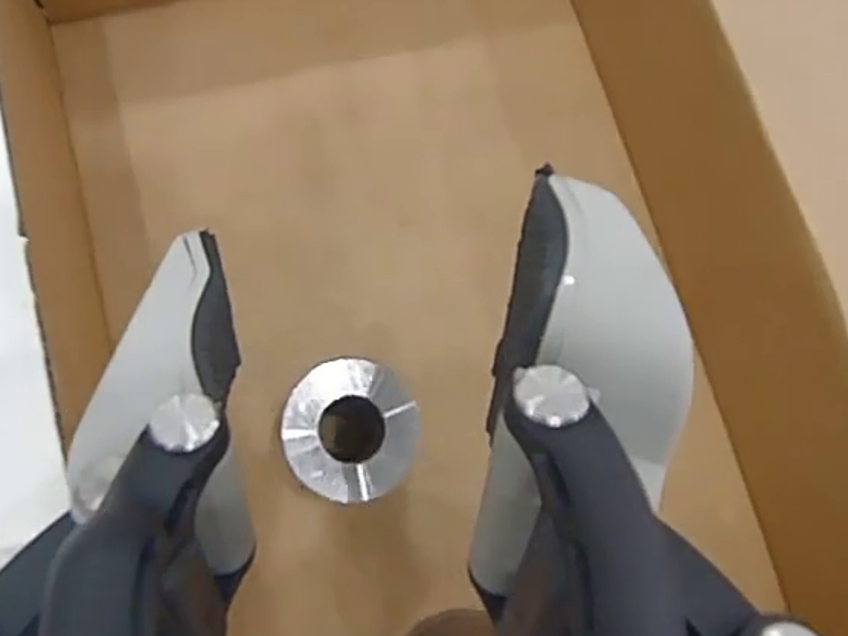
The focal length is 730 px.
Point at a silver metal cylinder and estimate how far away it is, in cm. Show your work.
Pixel: (350, 430)
Edges: (350, 357), (350, 502)
Size in the image = 502 - 357 = 145 px
Real size ≈ 4.4 cm
Distance from the camera = focal length · real size / size in the image = 730 · 4.4 / 145 = 22.2 cm
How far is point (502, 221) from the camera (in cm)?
26.8
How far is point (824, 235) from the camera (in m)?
0.212
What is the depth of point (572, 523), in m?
0.076
